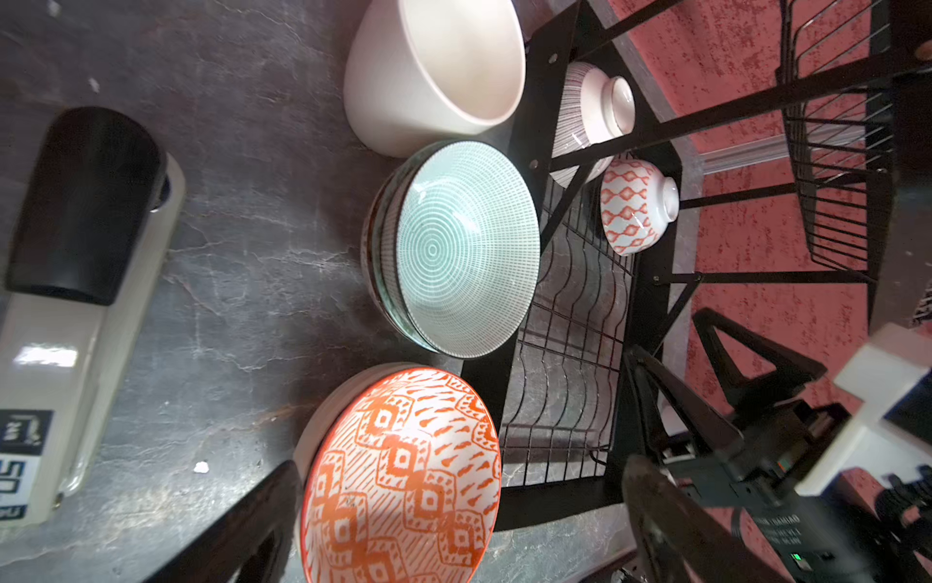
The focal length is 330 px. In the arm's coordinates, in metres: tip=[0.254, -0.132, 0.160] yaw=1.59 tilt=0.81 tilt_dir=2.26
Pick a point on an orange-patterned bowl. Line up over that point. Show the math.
Orange-patterned bowl: pixel (403, 485)
Going straight down, the gripper lands at: (343, 400)
Offset right in the image ≈ 0.048 m
Offset up in the image ≈ -0.067 m
Image right, in the arm's axes = (cos(yaw), sin(yaw)) = (cos(1.59), sin(1.59)) = (-0.019, 1.000)
Image up, in the arm's axes = (-sin(yaw), cos(yaw)) = (-1.000, -0.019)
Move = offset right × image right + offset up × image up = 0.048 × (-0.019, 1.000) + (-0.067) × (-1.000, -0.019) = (0.066, 0.049) m
New position = tip + move = (0.254, -0.132) + (0.066, 0.049) = (0.320, -0.083) m
Distance to move = √(0.066² + 0.049²) = 0.082 m
Lined up already (within 0.02 m)? 0.082 ≥ 0.02, so no
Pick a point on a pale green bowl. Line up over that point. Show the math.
Pale green bowl: pixel (464, 247)
Going straight down, the gripper lands at: (343, 400)
Offset right in the image ≈ 0.094 m
Offset up in the image ≈ 0.080 m
Image right, in the arm's axes = (cos(yaw), sin(yaw)) = (cos(1.59), sin(1.59)) = (-0.019, 1.000)
Image up, in the arm's axes = (-sin(yaw), cos(yaw)) = (-1.000, -0.019)
Move = offset right × image right + offset up × image up = 0.094 × (-0.019, 1.000) + 0.080 × (-1.000, -0.019) = (-0.082, 0.092) m
New position = tip + move = (0.254, -0.132) + (-0.082, 0.092) = (0.172, -0.040) m
Distance to move = √((-0.082)² + 0.092²) = 0.123 m
Lined up already (within 0.02 m)? 0.123 ≥ 0.02, so no
